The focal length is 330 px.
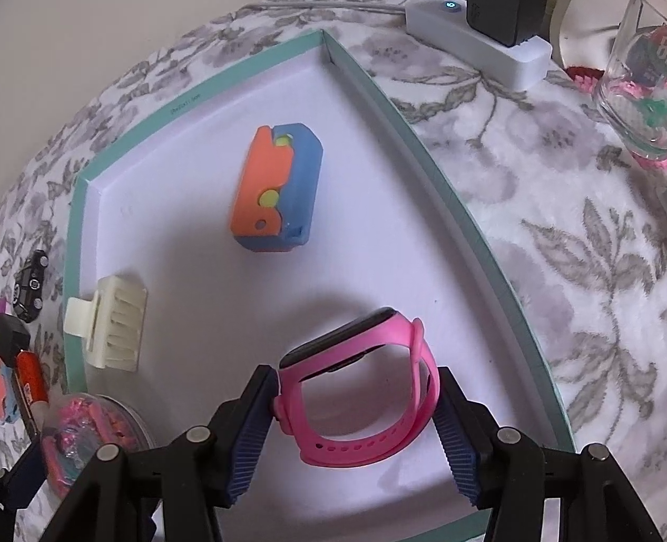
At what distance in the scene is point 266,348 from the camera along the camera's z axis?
0.145 metres

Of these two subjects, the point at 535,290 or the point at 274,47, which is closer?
the point at 535,290

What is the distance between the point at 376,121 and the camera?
17.2cm

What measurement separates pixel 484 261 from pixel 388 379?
0.062m

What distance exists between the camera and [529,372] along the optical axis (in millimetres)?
104

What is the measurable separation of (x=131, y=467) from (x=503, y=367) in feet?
0.452

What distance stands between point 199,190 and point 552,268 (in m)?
0.204

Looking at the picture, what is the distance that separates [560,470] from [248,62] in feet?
0.884

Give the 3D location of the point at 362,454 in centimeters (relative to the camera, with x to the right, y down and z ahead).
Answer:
(1.0, 6.6, 10.3)

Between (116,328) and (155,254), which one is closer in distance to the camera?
(116,328)

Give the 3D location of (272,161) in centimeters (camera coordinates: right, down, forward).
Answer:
(-3.1, -5.5, 15.4)

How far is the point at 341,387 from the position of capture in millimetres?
132

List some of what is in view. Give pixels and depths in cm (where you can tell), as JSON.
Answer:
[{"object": "glass", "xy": [659, 89]}, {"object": "power strip", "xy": [500, 62], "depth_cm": 16.0}, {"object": "pink watch", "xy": [364, 379], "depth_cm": 13.1}]

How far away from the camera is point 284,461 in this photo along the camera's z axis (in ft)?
0.414

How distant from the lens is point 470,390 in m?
0.120

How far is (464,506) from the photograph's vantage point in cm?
10.3

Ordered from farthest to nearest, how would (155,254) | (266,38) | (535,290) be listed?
(266,38), (155,254), (535,290)

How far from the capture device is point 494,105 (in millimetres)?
167
